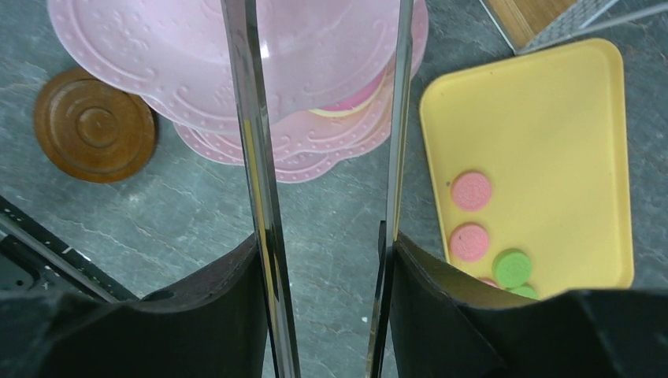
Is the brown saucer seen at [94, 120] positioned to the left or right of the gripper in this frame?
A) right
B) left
B) left
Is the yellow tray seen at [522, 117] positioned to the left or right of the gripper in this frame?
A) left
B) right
B) right
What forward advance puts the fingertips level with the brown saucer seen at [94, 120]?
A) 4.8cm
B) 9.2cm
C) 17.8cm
C) 17.8cm
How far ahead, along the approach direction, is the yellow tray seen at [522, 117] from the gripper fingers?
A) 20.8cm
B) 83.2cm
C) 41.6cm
A) 20.8cm
